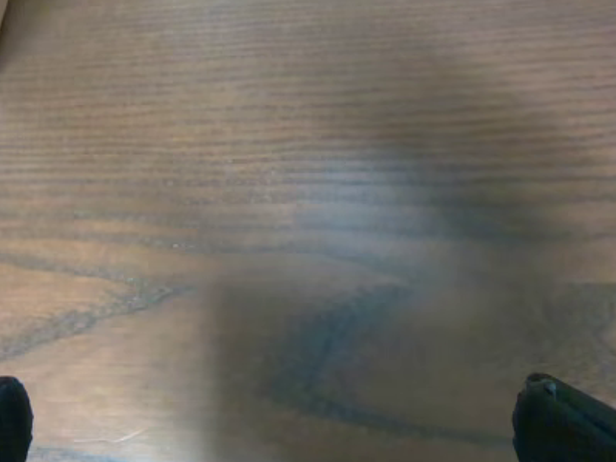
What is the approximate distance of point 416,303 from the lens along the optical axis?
18.0 cm

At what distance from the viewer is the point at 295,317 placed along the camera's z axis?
0.179 metres

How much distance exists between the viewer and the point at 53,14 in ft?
0.771

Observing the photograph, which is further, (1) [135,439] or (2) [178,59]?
(2) [178,59]

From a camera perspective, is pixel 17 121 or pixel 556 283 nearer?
pixel 556 283

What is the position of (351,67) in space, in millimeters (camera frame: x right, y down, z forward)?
(18, -71, 218)

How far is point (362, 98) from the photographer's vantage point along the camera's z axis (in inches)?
8.36

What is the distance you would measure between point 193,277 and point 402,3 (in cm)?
15.4

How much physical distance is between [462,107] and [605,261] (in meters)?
0.078

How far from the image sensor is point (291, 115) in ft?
0.689

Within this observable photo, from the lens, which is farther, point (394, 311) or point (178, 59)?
point (178, 59)

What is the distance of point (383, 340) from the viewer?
0.176m

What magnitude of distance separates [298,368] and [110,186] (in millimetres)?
105

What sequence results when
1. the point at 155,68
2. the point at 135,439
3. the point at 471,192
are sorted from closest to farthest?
the point at 135,439 → the point at 471,192 → the point at 155,68

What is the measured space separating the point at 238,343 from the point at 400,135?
10.4 centimetres

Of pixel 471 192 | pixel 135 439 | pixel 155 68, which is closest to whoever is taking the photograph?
pixel 135 439

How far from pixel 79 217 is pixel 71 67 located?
77 mm

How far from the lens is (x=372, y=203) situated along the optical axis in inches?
7.66

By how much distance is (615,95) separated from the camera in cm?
21.0

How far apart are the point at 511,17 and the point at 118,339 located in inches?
8.32

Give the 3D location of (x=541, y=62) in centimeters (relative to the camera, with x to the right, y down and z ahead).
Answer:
(9.7, -7.0, 21.6)

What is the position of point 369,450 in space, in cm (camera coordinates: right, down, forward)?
(2.0, 7.1, 16.3)

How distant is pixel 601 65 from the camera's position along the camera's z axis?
21.5cm
